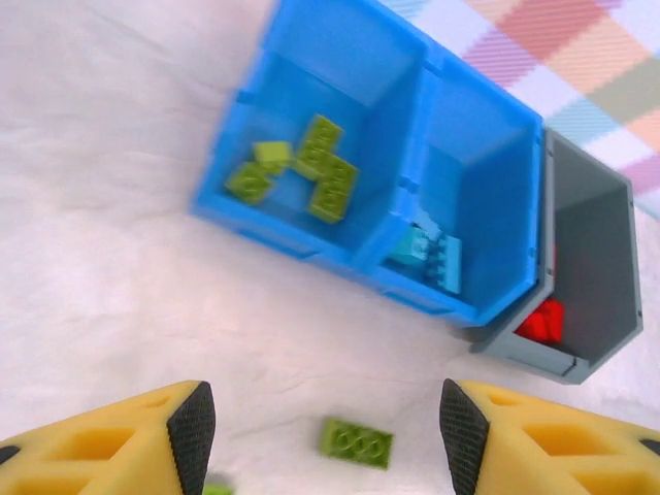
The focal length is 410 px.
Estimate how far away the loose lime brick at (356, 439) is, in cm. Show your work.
Real size: about 3.2 cm
Edge pixels: (351, 461), (360, 423)
Size in the image = sqrt((360 - 351)^2 + (461 - 423)^2) = 39 px
Depth = focal length * real size / size in the image = 410 * 3.2 / 39 = 33.6 cm
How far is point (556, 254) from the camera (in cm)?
53.4
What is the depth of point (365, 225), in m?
0.354
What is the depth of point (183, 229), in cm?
35.7
